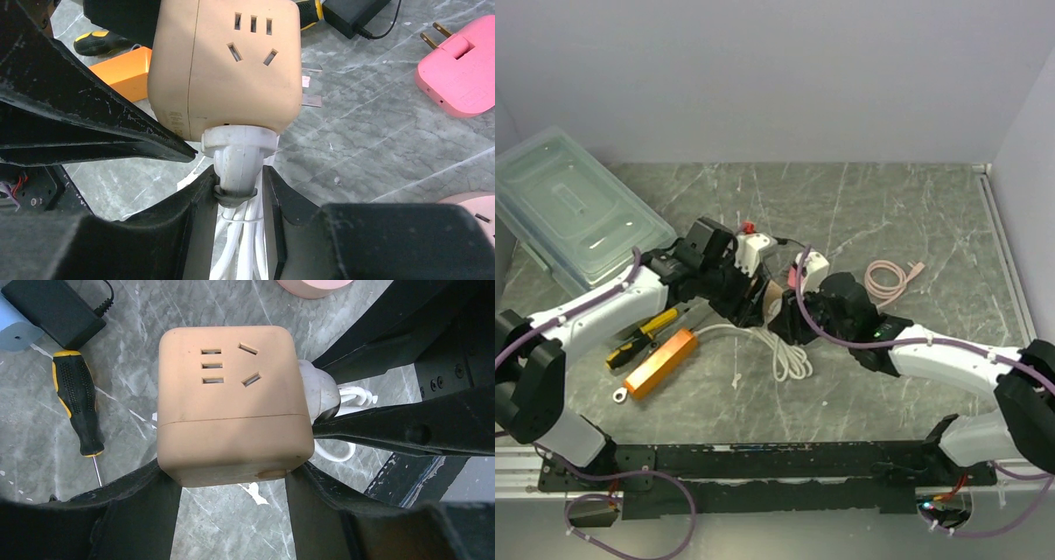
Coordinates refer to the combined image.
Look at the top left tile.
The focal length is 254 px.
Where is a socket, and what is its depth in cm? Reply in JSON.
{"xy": [225, 64], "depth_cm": 9.5}
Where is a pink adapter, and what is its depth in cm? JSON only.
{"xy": [461, 67], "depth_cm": 18.2}
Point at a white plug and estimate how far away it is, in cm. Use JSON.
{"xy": [238, 157], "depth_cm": 10.5}
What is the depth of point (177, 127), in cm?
11.0
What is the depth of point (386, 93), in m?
0.21
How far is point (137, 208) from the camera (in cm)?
29.2
